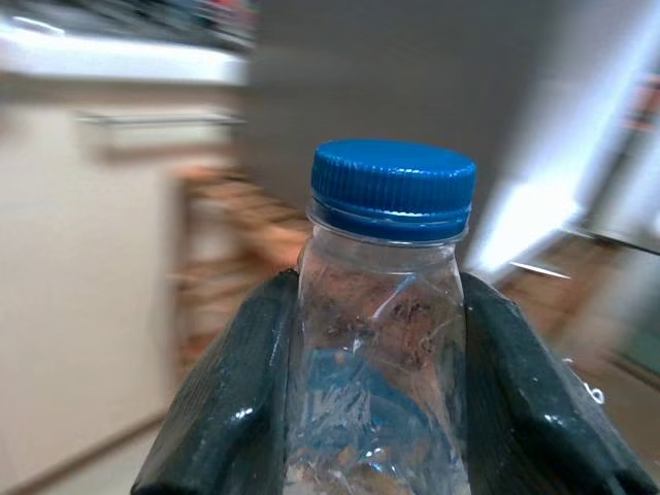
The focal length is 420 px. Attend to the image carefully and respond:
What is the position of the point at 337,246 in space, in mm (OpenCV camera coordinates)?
(1, 0, 78)

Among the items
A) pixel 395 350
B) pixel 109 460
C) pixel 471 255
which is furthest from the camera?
pixel 109 460

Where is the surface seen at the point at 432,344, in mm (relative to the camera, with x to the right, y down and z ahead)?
(19, 19, 81)

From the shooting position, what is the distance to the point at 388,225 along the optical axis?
2.77 inches

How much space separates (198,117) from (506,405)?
2.009 feet

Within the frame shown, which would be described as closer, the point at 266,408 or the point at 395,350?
the point at 266,408

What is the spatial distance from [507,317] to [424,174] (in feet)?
0.099

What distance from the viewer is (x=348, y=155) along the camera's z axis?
0.073 m

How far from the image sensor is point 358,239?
0.243 ft

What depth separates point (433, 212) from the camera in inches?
2.76

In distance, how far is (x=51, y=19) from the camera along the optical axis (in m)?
0.477

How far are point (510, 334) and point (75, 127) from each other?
0.559 m

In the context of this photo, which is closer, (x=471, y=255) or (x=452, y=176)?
(x=452, y=176)

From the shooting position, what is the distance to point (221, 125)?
625mm

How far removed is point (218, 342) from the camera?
2.84 inches

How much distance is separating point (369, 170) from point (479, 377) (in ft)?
0.134

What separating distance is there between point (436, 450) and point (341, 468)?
0.020m

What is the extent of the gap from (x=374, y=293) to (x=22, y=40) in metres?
0.509

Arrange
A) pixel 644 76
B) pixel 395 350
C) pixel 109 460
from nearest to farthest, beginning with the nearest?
1. pixel 395 350
2. pixel 644 76
3. pixel 109 460

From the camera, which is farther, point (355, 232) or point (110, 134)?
point (110, 134)

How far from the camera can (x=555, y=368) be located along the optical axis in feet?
0.209

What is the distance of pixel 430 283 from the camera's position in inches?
3.07

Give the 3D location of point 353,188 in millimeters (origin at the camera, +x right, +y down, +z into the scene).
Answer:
(3, -10, 69)
